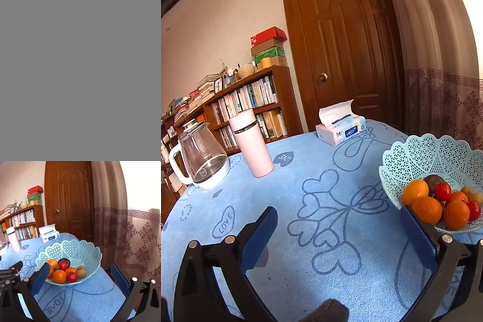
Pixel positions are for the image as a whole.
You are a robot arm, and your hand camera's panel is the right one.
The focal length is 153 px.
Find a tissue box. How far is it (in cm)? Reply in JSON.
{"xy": [340, 131], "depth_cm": 40.3}
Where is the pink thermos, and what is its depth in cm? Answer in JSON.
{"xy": [252, 144], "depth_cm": 30.3}
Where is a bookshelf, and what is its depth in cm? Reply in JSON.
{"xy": [241, 99], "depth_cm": 94.0}
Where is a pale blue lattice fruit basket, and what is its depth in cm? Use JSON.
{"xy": [439, 153], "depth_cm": 26.0}
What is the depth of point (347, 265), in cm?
15.4
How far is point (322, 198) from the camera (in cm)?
25.6
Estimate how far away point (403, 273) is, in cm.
12.9
